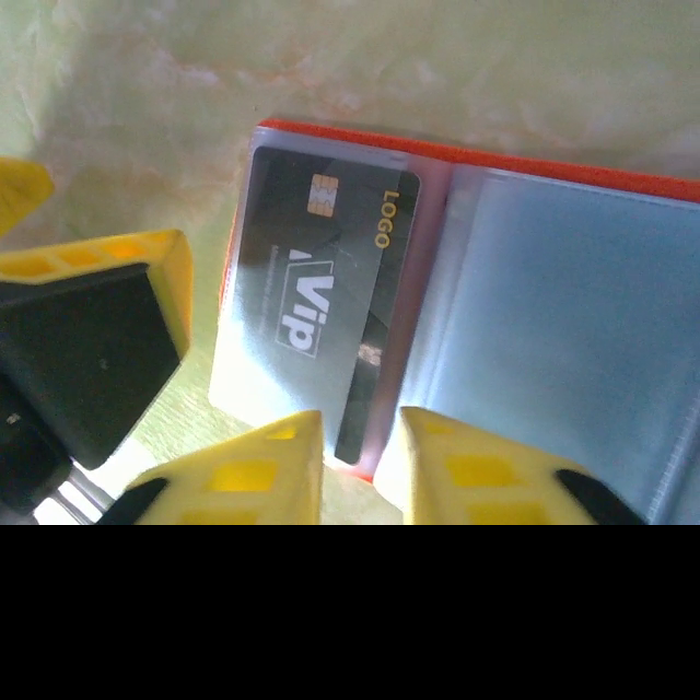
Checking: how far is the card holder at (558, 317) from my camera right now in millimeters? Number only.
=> 96
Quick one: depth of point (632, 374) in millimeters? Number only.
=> 90
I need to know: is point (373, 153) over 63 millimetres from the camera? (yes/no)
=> yes
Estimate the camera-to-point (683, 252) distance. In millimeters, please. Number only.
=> 84
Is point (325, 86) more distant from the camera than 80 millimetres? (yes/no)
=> yes
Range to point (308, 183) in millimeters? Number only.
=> 123
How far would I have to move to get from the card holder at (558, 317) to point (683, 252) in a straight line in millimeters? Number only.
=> 27
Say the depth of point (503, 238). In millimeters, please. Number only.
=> 100
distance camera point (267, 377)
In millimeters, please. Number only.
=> 137
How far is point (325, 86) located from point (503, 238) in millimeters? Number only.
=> 73
